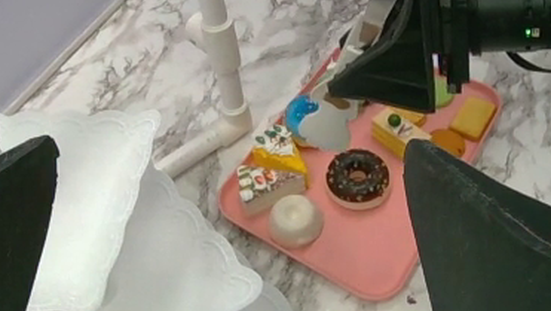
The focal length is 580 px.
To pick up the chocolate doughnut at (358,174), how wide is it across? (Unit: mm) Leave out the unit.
65

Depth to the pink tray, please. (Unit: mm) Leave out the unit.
586

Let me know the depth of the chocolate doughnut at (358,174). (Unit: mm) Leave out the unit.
621

